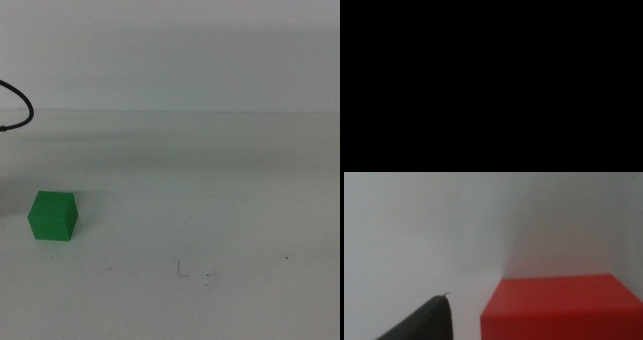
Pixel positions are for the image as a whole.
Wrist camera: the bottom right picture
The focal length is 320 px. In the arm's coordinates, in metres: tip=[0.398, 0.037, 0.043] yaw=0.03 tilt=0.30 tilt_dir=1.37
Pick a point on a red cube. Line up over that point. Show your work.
Red cube: pixel (562, 317)
Going straight down, the gripper lands at: (547, 319)
Gap right in the image: about 0.004 m
Gap up in the image: about 0.006 m
Image right, in the arm's axes = (cos(yaw), sin(yaw)) = (cos(0.03), sin(0.03)) = (1.000, 0.030)
Image up, in the arm's axes = (-sin(yaw), cos(yaw)) = (-0.030, 1.000)
Move = gap right * image right + gap up * image up = 0.004 * (1.000, 0.030) + 0.006 * (-0.030, 1.000) = (0.004, 0.006) m
Goal = tip + move = (0.398, 0.037) + (0.004, 0.006) = (0.402, 0.043) m
Length of the move = sqrt(0.004^2 + 0.006^2) = 0.007 m
Lined up before moving (within 0.02 m)? 0.007 < 0.02, so yes
